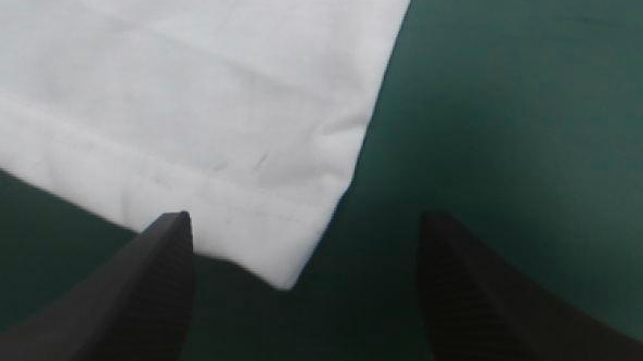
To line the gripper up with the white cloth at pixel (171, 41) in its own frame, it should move 3.9cm to the left and 3.5cm up.
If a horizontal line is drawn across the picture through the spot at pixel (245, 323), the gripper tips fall above it.
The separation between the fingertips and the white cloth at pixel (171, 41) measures 7.7cm.
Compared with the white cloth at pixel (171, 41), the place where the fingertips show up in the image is lower.
